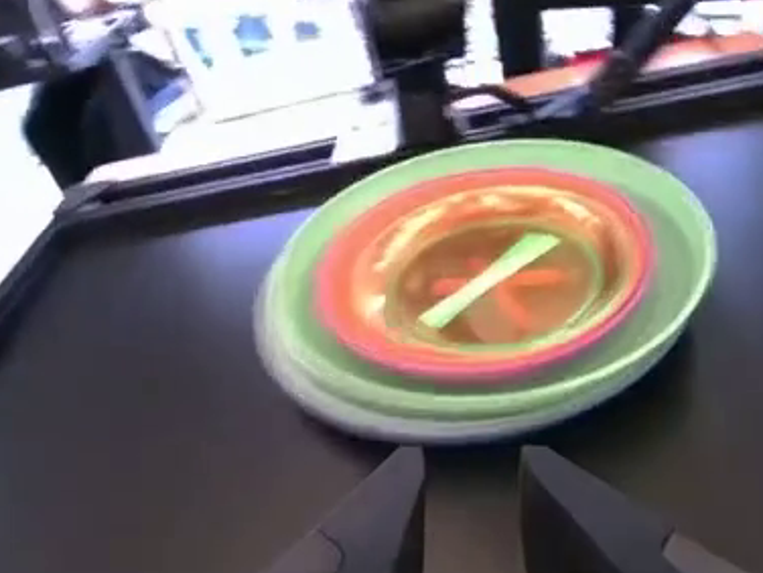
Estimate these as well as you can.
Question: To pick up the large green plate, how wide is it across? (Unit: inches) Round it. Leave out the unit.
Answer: 10

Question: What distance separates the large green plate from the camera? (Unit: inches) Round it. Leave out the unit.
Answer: 14

